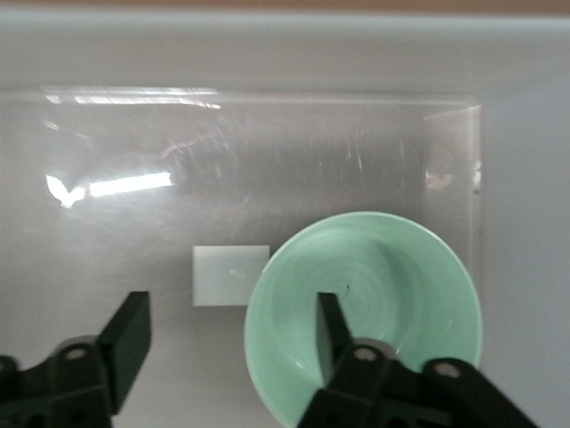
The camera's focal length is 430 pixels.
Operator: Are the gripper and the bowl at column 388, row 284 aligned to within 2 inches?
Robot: no
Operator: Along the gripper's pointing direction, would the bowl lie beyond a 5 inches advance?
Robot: no
